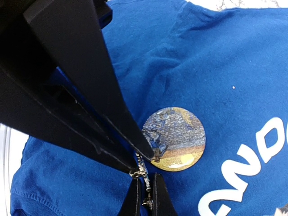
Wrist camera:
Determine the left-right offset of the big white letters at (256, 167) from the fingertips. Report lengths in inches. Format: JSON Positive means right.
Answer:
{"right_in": 3.0}
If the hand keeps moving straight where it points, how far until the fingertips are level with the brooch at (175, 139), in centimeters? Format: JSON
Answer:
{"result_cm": 1.4}
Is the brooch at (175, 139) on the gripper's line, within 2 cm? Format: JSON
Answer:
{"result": false}
